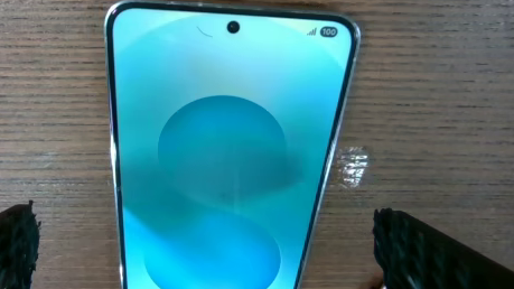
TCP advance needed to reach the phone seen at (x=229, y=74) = 1.1 in.
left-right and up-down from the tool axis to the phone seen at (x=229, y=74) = Right: 0.2 in, then up: 1.2 in.
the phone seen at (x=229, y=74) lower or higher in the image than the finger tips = Higher.
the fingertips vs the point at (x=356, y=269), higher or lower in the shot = Higher.
